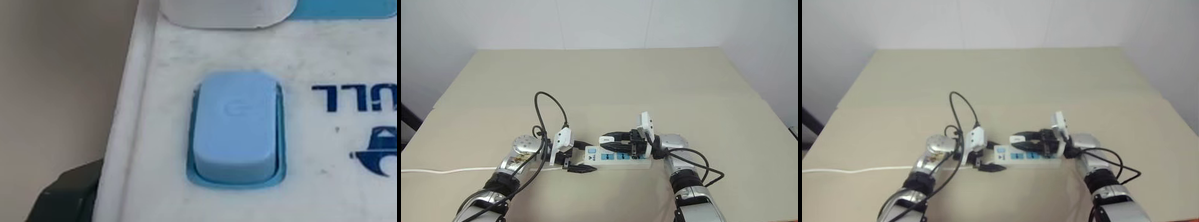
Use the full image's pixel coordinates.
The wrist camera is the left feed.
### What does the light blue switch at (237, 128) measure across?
0.4 in

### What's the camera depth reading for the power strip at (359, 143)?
3.1 in

